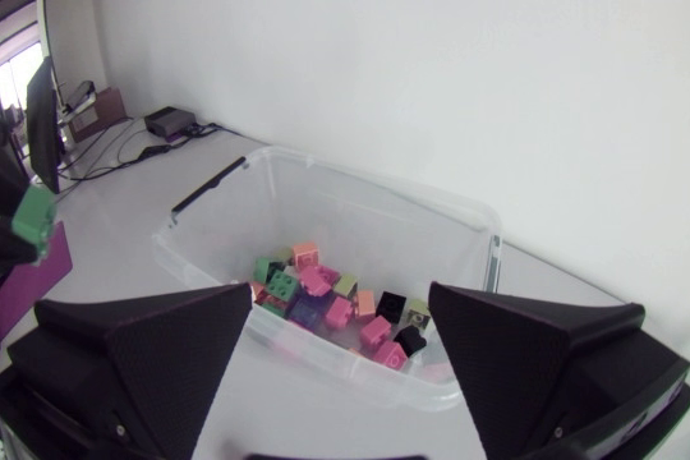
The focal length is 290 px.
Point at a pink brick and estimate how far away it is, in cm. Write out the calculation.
Location: (339, 313)
Edge pixels: (331, 328), (347, 300)
Size in the image = √((347 - 331)² + (328 - 300)²) = 32 px
Physical size ≈ 3.9 cm
Distance = focal length · physical size / size in the image = 290 · 3.9 / 32 = 35.3 cm
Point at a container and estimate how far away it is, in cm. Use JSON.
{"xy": [401, 234], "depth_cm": 31.1}
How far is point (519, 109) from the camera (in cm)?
34.4
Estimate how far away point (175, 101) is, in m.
0.957
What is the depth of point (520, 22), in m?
0.269
